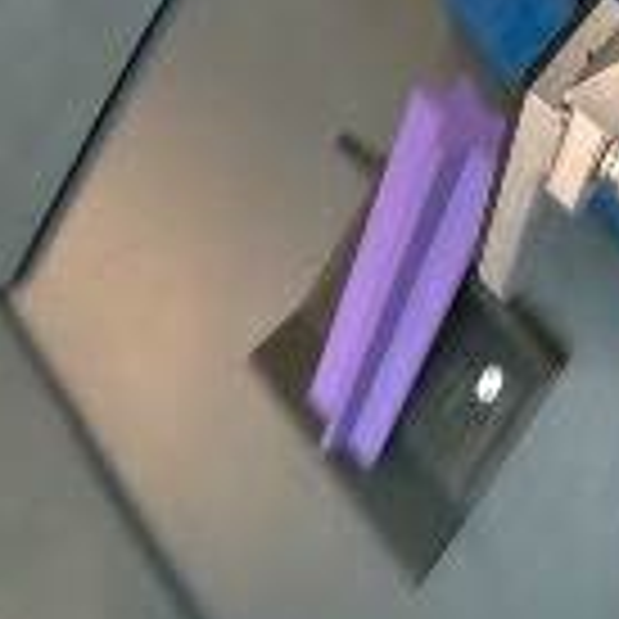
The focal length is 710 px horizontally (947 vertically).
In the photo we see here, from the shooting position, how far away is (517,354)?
0.35 m

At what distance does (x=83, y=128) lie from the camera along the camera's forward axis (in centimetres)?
44.9

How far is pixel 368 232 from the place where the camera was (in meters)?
0.30

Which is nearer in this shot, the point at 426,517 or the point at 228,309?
the point at 426,517

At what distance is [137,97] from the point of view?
0.45 meters

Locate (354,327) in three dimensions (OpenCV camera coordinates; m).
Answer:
(0.021, 0.006, 0.326)

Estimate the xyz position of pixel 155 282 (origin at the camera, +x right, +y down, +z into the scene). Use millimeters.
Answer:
(-96, -13, 440)

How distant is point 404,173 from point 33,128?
10.87 inches

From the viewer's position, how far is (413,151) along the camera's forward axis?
26.8 centimetres

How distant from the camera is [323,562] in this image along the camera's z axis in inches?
15.61

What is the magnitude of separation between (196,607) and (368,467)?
0.14 meters

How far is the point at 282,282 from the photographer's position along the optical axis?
40.6cm

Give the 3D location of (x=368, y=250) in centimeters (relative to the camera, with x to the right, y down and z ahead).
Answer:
(2.5, -1.9, 30.4)

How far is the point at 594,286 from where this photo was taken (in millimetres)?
342

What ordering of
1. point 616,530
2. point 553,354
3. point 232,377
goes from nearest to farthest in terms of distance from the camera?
point 553,354 → point 616,530 → point 232,377

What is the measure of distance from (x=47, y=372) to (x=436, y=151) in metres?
0.32

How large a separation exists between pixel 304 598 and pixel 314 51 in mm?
230

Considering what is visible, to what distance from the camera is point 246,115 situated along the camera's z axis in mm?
415

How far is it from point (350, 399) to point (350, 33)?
160mm

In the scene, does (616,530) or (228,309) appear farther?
(228,309)

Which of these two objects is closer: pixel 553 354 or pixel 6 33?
pixel 553 354

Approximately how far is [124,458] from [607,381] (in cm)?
28.3

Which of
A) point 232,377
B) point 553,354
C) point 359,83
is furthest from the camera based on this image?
point 232,377
